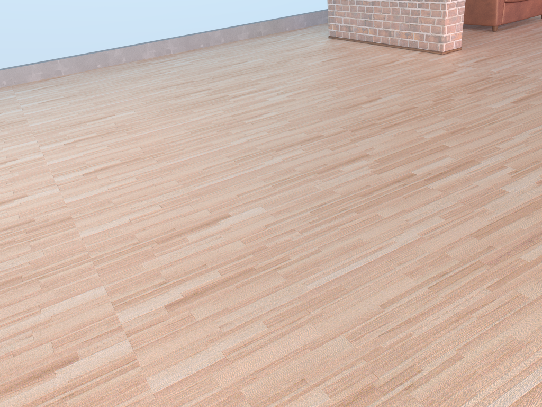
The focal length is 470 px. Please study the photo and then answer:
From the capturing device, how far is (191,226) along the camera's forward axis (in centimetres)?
163

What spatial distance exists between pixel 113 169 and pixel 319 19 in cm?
402

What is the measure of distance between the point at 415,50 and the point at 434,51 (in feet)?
0.62

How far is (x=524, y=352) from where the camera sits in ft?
3.33

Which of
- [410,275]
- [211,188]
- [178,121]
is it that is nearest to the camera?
[410,275]

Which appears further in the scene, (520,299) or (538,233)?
(538,233)

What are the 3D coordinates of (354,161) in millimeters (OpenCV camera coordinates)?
(351, -177, 1977)

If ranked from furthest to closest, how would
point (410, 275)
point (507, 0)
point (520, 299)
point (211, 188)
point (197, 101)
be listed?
point (507, 0), point (197, 101), point (211, 188), point (410, 275), point (520, 299)

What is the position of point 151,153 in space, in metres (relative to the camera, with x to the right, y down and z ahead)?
(-0.58, -0.24, 2.29)

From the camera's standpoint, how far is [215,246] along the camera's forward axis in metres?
1.50

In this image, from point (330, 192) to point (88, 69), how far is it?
345 cm

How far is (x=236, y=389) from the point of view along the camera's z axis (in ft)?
3.29

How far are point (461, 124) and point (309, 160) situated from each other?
2.58 feet

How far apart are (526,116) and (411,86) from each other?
0.79m

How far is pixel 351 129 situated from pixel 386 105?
412 mm

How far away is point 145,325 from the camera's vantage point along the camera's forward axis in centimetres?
121

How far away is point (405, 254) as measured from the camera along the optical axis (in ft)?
4.48

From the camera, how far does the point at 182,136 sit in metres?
2.47

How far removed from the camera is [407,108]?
250 cm

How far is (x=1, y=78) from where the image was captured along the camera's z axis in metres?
4.04

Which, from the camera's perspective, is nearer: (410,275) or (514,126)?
(410,275)

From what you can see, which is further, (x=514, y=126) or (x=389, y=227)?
(x=514, y=126)

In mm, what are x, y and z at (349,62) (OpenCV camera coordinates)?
(597, -1075, 3590)
